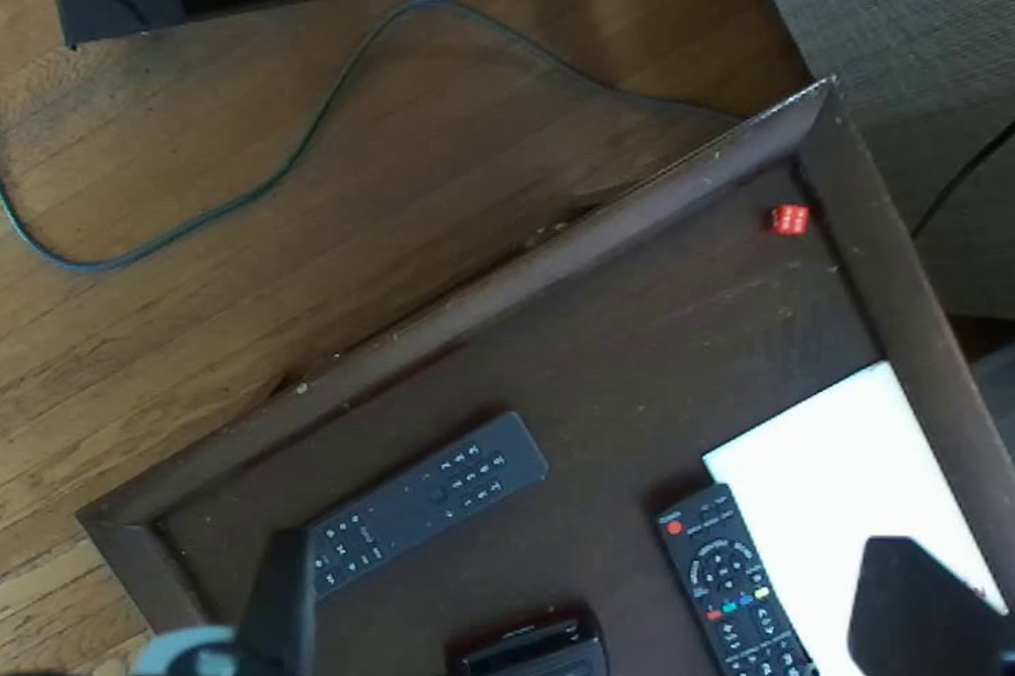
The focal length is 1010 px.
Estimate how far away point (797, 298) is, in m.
0.61
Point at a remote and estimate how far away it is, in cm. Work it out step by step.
Position in the image: (446, 499)
Edges: (399, 472), (433, 536)
Size in pixels = √((433 − 399)² + (536 − 472)²) = 72 px
True size ≈ 4.5 cm
Depth = focal length × true size / size in pixels = 1010 × 4.5 / 72 = 63.1 cm
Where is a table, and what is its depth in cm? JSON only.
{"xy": [671, 347], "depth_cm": 61.4}
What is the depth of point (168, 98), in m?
1.21
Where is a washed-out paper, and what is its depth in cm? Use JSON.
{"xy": [857, 506], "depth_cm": 63.1}
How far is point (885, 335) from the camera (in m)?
0.61
